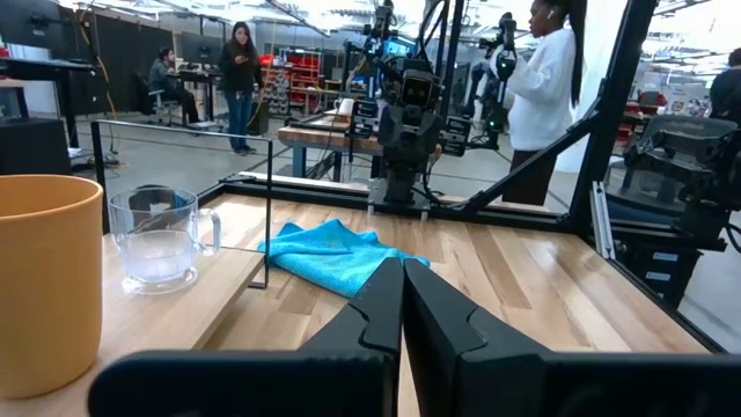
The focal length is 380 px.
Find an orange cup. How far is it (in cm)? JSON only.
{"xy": [41, 278], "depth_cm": 20.4}
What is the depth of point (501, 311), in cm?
46.3
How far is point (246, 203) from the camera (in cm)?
75.5
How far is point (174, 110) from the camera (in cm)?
476.6
